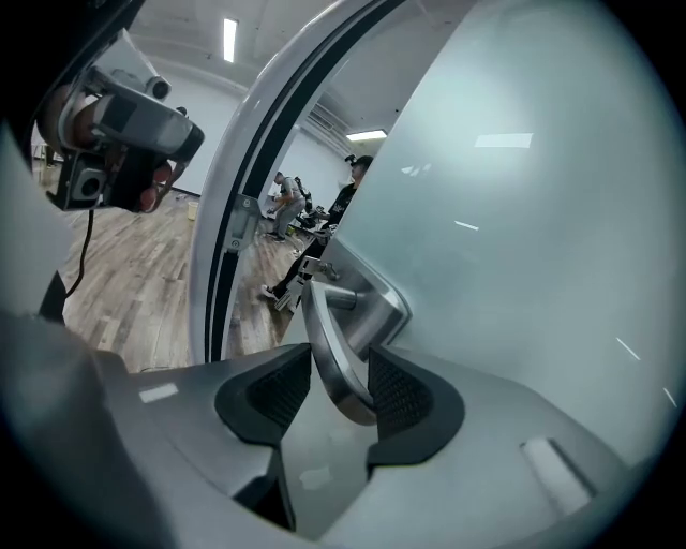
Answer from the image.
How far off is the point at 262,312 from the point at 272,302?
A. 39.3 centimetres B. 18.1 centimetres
B
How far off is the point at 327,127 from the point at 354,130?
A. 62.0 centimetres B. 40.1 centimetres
A
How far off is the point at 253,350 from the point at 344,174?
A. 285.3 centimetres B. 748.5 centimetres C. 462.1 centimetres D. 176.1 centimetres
C
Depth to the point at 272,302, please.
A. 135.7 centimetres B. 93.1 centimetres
A
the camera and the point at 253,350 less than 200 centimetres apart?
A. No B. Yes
B
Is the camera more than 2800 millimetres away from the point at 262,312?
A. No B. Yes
A
